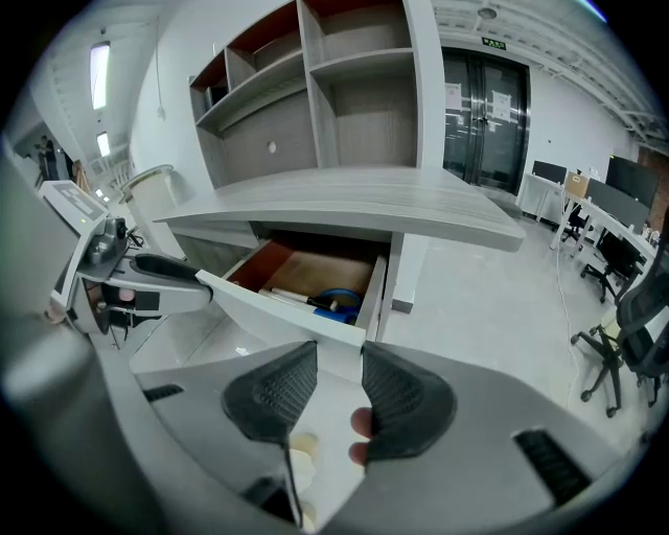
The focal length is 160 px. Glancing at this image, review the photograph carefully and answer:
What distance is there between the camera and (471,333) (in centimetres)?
63.7

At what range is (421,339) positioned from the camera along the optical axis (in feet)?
2.212

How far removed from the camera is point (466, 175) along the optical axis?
205.1 centimetres

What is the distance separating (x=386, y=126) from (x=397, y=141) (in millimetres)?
54

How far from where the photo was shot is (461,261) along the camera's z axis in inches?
41.73

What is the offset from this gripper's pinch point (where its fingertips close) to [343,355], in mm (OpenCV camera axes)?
(9, 13, 0)

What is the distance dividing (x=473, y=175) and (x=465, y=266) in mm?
2264

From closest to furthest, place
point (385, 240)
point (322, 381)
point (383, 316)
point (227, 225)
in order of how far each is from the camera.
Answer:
point (385, 240)
point (383, 316)
point (227, 225)
point (322, 381)

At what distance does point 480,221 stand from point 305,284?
8.42 inches

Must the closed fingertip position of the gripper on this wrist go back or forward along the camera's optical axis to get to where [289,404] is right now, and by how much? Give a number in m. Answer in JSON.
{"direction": "back", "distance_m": 0.040}

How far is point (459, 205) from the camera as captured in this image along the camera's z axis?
0.331 ft

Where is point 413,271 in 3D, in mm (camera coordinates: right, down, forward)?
(315, 23, 646)

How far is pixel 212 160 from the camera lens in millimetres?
535

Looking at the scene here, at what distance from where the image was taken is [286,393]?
6.6 cm

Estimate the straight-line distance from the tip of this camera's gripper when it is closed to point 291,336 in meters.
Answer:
0.038

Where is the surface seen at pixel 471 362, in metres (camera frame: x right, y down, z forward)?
(0.604, 0.444, 0.531)

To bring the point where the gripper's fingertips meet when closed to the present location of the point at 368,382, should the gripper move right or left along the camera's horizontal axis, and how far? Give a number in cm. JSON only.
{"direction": "right", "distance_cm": 2.7}

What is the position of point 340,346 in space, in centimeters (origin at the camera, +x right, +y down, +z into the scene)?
(0.0, 5.5, 10.0)

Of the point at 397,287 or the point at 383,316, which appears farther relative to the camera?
the point at 397,287

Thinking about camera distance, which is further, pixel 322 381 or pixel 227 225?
pixel 322 381

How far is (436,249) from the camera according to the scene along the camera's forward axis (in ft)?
3.990

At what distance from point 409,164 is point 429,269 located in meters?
0.856

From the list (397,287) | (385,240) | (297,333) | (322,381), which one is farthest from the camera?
(397,287)

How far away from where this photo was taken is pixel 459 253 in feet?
3.751

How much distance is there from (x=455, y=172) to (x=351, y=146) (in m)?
2.871

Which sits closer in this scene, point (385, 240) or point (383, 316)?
point (385, 240)

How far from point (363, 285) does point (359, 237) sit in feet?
0.226
